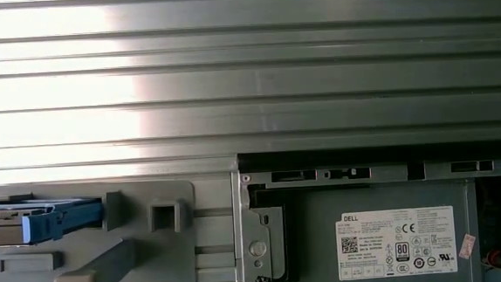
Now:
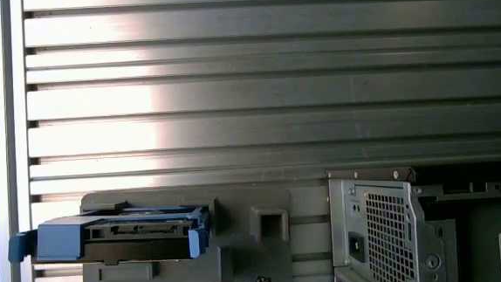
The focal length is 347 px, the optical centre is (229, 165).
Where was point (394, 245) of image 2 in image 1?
hidden
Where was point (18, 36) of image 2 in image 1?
out of view
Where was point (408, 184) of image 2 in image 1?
[238, 172]
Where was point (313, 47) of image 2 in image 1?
[220, 41]
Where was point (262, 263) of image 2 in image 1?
[165, 255]
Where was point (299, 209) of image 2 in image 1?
[205, 201]
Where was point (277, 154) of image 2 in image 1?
[183, 148]
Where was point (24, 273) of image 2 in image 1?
out of view
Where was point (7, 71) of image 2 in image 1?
out of view
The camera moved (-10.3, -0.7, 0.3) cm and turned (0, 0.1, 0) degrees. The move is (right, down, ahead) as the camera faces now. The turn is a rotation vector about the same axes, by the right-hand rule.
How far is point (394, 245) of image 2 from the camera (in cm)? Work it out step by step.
In image 1: hidden, so can't triangulate
Depth by eye ≈ 25.3 cm
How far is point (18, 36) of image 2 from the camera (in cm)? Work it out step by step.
In image 1: out of view, so can't triangulate
Depth by eye ≈ 36.8 cm
